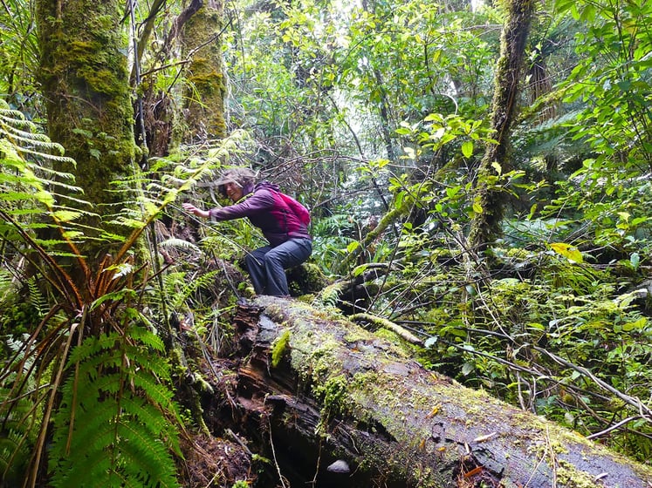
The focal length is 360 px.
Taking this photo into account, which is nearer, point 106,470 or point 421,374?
point 106,470

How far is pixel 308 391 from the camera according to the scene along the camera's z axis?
224 centimetres

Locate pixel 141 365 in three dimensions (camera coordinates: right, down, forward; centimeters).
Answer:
(-67, 45, 131)

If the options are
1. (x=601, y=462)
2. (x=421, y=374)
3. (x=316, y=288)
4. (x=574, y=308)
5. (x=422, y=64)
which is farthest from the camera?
(x=422, y=64)

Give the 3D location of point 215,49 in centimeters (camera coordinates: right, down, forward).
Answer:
(-178, -313, 575)

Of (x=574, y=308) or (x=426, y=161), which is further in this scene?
(x=426, y=161)

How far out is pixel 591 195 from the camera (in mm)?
4355

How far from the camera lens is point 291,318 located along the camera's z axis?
9.54 feet

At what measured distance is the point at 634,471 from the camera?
1.36 m

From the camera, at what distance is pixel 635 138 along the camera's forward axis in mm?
3549

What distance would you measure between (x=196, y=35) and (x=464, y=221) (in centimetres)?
508

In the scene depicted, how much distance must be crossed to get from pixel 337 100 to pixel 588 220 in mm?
7262

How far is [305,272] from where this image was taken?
18.1ft

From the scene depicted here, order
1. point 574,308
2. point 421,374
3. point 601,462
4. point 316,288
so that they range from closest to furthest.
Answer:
point 601,462 < point 421,374 < point 574,308 < point 316,288

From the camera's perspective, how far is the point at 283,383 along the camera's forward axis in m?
2.40

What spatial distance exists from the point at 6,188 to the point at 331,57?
7547mm

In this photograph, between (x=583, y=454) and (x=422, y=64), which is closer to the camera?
(x=583, y=454)

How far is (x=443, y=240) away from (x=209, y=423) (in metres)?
3.16

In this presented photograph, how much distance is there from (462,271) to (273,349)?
2.39m

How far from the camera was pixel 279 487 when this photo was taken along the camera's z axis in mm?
2086

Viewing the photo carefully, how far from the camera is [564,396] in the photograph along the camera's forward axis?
2729mm

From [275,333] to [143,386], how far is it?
1.61 metres

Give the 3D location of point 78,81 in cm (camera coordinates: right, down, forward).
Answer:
(-126, -83, 182)
